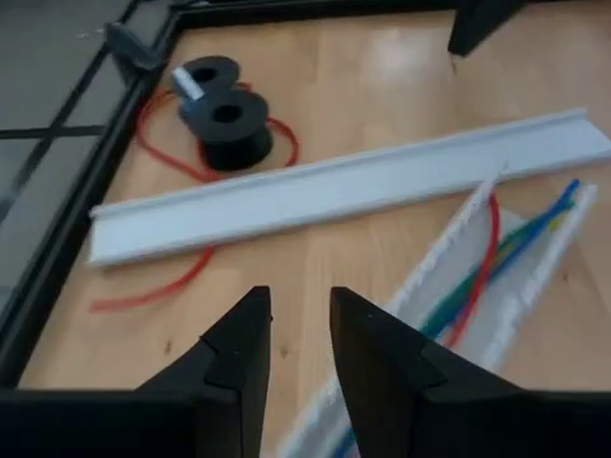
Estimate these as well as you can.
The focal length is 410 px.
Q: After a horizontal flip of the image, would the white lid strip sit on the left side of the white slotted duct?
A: no
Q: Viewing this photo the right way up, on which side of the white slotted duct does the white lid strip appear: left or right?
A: left
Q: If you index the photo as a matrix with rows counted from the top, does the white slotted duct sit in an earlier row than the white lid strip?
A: no
